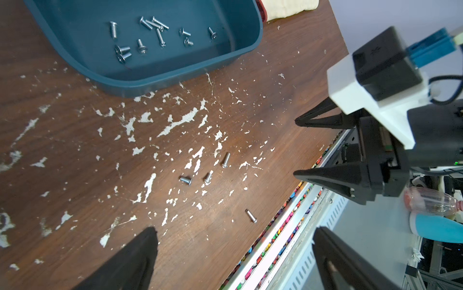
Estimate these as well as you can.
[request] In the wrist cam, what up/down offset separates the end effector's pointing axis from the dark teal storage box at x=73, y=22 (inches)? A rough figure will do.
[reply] up by 5 in
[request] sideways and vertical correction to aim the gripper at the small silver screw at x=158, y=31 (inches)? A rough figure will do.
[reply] left by 4 in, up by 5 in
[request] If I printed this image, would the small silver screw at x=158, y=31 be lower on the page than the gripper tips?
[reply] no
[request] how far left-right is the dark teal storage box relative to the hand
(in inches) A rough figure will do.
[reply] left by 7 in
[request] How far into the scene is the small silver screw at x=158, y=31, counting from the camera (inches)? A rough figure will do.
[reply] 9 in
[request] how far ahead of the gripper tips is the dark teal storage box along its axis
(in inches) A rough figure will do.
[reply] 6 in
